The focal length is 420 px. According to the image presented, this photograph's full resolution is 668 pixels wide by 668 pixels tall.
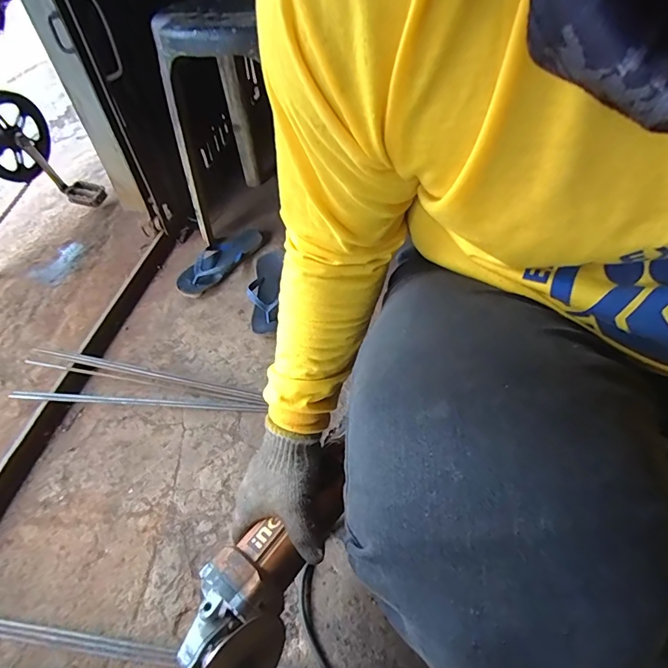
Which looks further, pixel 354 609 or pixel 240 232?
pixel 240 232

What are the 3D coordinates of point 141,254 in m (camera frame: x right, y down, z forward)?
(-0.456, -0.189, 0.993)

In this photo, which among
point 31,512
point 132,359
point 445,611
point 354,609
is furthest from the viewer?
point 132,359

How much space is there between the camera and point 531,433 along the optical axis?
153mm

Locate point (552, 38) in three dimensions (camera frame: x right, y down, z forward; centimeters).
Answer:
(7.0, -9.5, 13.4)

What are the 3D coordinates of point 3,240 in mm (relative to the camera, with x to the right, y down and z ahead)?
(-976, -277, 1234)

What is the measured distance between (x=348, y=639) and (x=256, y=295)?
59.1 centimetres

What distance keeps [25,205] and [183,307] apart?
0.985 metres

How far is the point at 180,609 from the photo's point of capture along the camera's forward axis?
50.5 cm

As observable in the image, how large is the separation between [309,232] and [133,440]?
19.72 inches

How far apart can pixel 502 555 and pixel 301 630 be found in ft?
1.472

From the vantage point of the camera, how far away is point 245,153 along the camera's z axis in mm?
1085

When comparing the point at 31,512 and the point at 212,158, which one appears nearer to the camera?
the point at 31,512

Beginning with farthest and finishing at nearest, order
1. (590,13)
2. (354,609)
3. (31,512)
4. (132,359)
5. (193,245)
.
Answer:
(193,245) > (132,359) > (31,512) > (354,609) > (590,13)

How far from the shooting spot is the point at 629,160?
17.4 cm

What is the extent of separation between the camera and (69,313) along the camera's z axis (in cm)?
88.2

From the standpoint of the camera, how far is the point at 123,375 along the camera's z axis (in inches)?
28.73

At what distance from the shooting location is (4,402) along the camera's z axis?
739mm

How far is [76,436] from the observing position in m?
0.672

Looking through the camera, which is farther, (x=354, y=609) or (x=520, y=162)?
(x=354, y=609)

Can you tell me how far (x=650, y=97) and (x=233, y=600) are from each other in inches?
16.78

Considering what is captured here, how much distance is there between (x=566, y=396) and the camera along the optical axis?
17.1 centimetres

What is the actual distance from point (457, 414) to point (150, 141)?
3.229 ft
